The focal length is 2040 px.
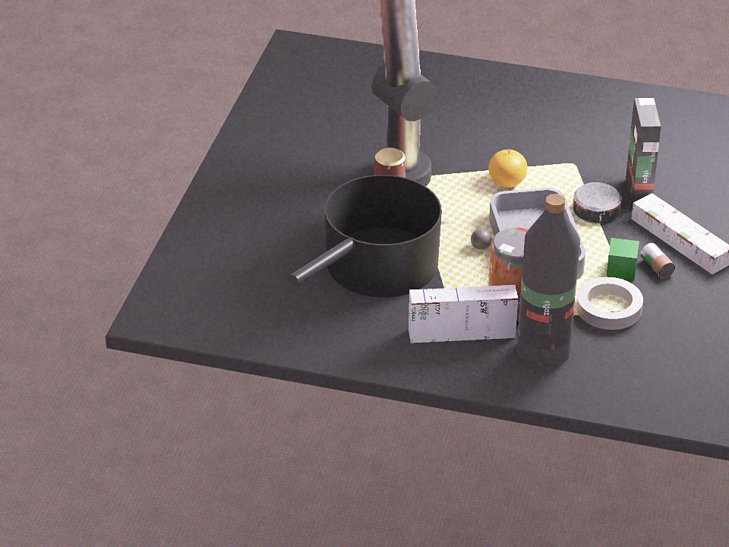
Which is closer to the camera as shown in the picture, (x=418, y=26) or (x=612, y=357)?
(x=612, y=357)

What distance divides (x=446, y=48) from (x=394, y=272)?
2.292 m

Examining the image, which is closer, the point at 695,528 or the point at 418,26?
the point at 695,528

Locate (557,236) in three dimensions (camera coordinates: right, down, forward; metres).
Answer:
(0.300, -0.057, 3.187)

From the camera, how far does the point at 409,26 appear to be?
350.4 cm

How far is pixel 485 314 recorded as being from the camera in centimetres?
335.8

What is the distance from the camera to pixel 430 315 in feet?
10.992

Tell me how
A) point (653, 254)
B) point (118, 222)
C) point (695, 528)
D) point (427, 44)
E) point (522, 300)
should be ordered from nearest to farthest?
1. point (522, 300)
2. point (653, 254)
3. point (695, 528)
4. point (118, 222)
5. point (427, 44)

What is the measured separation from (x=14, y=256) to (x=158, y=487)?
881 mm

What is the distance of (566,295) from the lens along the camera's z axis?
10.669 feet

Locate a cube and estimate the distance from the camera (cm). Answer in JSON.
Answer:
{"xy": [622, 258], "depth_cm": 349.3}

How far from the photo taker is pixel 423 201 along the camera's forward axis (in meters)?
3.551

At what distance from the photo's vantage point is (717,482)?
432.2 centimetres

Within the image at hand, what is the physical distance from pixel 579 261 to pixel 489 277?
0.602 feet

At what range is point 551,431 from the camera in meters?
4.441

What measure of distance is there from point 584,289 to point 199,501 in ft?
3.848

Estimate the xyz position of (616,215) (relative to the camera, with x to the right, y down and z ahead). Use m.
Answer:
(0.449, -0.104, 3.644)

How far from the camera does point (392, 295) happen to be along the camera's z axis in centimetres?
347.7
